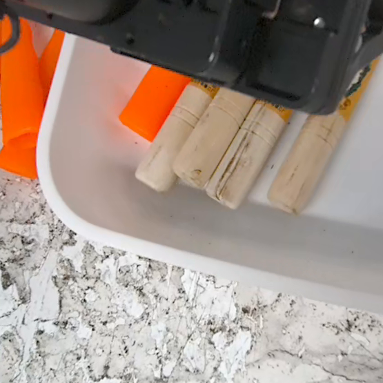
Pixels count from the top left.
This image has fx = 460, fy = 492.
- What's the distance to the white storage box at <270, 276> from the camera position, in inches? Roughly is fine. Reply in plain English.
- The depth of the white storage box at <270, 276> is 9in.
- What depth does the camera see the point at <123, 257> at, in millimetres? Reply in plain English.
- The estimated depth of the point at <123, 257> from the camera is 315mm.
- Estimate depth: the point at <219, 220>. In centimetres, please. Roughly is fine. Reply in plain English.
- In camera coordinates, the point at <219, 220> has a depth of 30cm.
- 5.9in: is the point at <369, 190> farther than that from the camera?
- Yes
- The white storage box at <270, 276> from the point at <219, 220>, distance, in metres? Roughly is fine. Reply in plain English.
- From the white storage box at <270, 276> to the point at <219, 220> it is 0.08m.
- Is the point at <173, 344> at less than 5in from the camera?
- No
